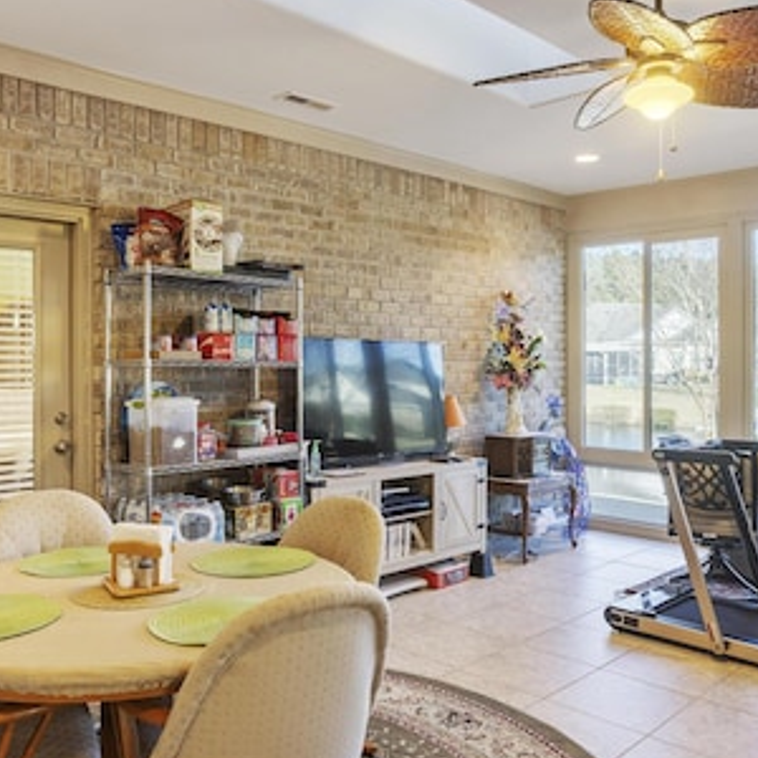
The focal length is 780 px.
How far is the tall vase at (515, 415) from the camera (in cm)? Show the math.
Opposite edges: (517, 389), (515, 436)
Real size ≈ 33.8 cm
Size in pixels = √((517 - 515)² + (436 - 389)²) = 47 px
Distance from the camera = focal length · real size / size in pixels = 780 · 33.8 / 47 = 560.9 cm
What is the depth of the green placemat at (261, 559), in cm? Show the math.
Opposite edges: (191, 562), (315, 561)
Real size ≈ 39.4 cm
Size in pixels = √((315 - 191)² + (562 - 561)²) = 124 px
Distance from the camera = focal length · real size / size in pixels = 780 · 39.4 / 124 = 247.8 cm
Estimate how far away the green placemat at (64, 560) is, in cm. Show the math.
Opposite edges: (19, 566), (109, 559)
Real size ≈ 27.9 cm
Size in pixels = √((109 - 19)² + (566 - 559)²) = 90 px
Distance from the camera = focal length · real size / size in pixels = 780 · 27.9 / 90 = 241.8 cm
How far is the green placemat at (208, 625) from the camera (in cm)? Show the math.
Opposite edges: (149, 618), (247, 609)
Real size ≈ 23.7 cm
Size in pixels = √((247 - 149)² + (618 - 609)²) = 98 px
Distance from the camera = focal length · real size / size in pixels = 780 · 23.7 / 98 = 188.6 cm
